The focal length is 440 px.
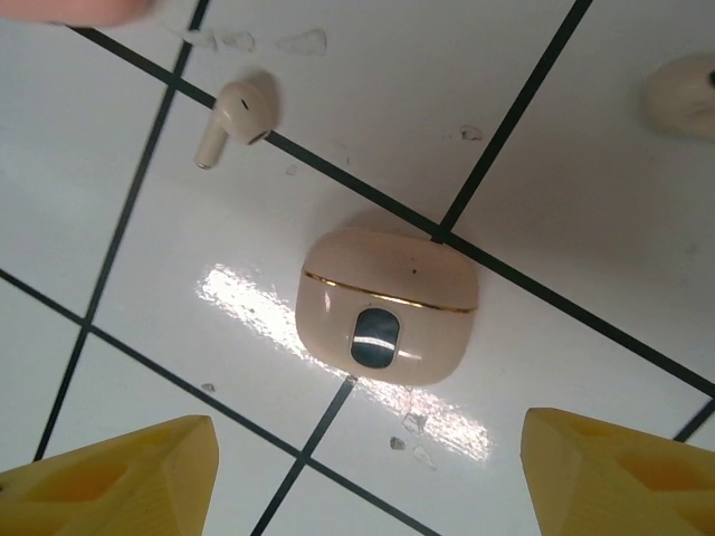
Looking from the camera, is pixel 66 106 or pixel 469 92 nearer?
pixel 469 92

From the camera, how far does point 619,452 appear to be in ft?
0.226

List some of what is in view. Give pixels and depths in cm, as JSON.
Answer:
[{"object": "pale cream earbud", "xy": [237, 115], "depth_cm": 13.0}]

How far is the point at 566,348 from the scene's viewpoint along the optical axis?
0.460 ft

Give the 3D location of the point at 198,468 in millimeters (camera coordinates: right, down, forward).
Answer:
(-31, 38, 84)

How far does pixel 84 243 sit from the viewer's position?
0.538 ft

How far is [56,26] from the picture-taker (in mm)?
146

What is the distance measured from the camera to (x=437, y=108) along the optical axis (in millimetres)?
130

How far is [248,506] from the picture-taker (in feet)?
0.590

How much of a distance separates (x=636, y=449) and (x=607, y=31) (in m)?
0.107

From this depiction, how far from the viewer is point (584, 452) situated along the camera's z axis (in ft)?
0.227

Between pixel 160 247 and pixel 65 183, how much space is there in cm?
4.2

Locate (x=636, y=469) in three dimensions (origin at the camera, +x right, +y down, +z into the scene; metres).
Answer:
(0.043, 0.031, 0.068)

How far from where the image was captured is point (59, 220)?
6.44 inches

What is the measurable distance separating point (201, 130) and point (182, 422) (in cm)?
9.9

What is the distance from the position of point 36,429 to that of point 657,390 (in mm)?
244

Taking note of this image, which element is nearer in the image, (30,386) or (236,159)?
(236,159)

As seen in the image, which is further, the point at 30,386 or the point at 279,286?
the point at 30,386
